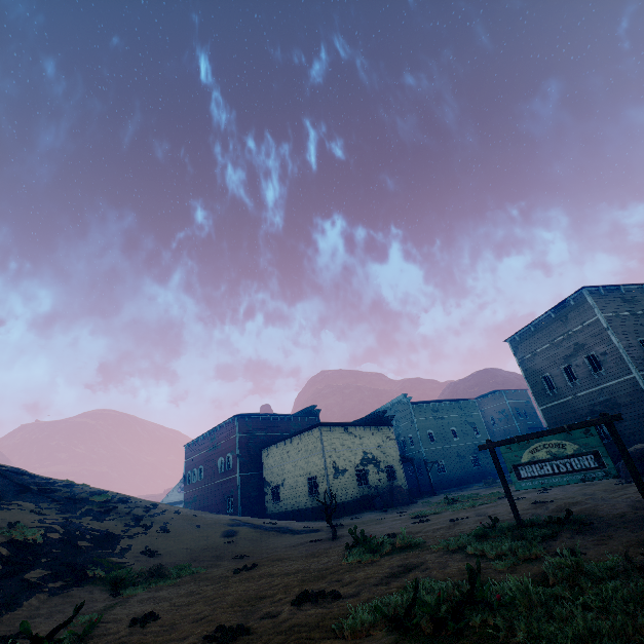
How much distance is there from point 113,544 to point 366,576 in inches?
499

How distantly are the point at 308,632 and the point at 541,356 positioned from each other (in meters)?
27.4

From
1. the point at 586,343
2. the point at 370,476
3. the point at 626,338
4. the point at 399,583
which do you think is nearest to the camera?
the point at 399,583

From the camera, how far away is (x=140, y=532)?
51.7ft

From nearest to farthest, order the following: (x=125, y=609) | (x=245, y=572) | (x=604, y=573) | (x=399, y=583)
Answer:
(x=604, y=573), (x=399, y=583), (x=125, y=609), (x=245, y=572)

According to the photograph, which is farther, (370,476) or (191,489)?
(191,489)

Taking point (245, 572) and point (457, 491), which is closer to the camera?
point (245, 572)

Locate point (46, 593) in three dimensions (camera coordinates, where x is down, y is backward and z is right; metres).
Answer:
(7.67, -9.26, -7.76)

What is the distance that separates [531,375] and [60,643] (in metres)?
30.2

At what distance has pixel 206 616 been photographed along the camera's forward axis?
6046 millimetres

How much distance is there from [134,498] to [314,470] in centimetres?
1369

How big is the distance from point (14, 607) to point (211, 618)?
661 centimetres

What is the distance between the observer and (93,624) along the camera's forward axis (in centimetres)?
613

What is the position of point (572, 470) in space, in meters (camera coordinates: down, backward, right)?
(3.65, -7.96, 6.11)

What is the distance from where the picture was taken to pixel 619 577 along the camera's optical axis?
4223 mm

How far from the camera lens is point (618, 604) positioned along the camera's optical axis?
322cm

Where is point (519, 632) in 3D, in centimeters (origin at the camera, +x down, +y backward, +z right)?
(315, -330, 200)

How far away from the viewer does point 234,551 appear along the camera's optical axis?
1368cm

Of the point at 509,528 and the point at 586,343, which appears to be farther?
the point at 586,343

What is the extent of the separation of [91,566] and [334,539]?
8.57 m

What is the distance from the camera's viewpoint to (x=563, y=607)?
3806 mm

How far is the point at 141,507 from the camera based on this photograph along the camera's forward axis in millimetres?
18897

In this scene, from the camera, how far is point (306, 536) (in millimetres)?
15175
